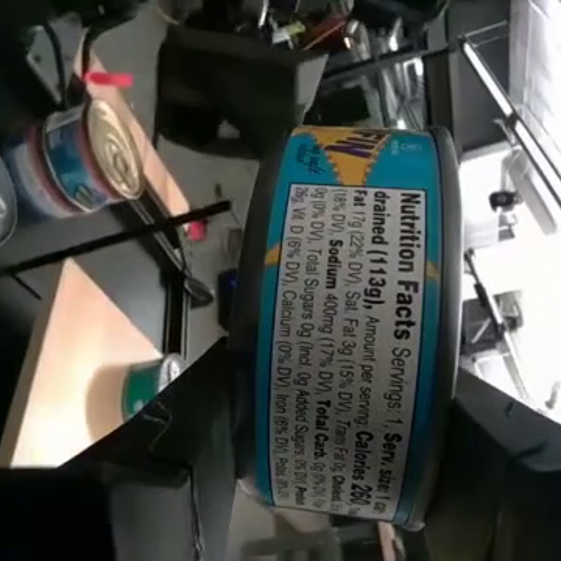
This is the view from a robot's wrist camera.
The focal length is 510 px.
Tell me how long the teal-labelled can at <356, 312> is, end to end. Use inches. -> 2.9in.
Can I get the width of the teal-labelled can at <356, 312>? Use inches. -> 1.4in.
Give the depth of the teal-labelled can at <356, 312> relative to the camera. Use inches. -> 3.2in.
